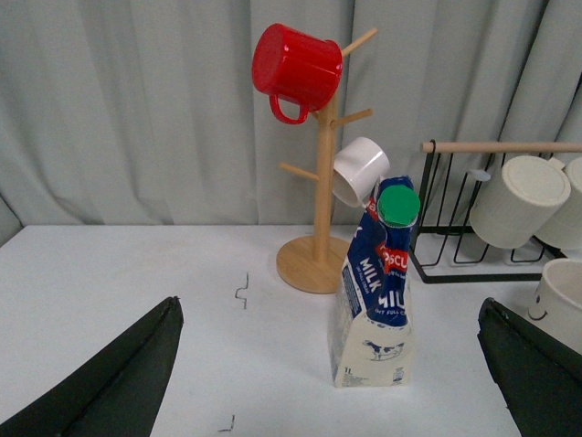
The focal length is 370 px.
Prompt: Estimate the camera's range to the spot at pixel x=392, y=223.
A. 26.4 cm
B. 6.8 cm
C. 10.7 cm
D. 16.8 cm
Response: A

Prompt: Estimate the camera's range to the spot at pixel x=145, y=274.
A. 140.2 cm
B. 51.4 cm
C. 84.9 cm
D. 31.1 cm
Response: B

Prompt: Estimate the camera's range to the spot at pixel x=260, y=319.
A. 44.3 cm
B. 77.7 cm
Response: A

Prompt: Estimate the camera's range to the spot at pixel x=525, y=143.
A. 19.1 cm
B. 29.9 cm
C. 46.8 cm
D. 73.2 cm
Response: C

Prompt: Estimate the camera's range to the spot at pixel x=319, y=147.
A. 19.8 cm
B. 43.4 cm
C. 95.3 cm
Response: B

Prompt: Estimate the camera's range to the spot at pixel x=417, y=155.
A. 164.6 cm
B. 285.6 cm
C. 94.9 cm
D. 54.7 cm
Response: D

